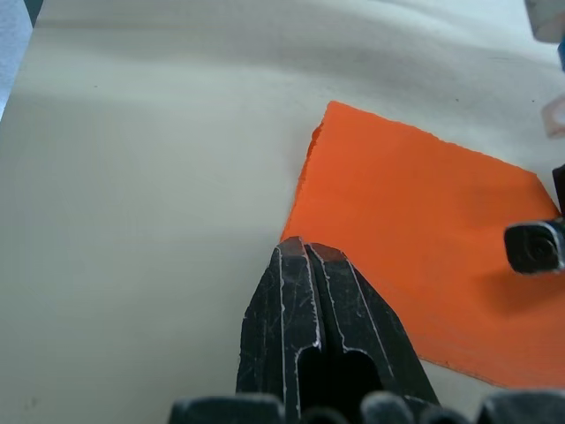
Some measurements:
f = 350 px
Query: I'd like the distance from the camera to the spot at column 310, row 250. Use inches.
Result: 3.4 in
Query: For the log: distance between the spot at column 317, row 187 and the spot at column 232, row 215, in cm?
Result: 3.3 cm
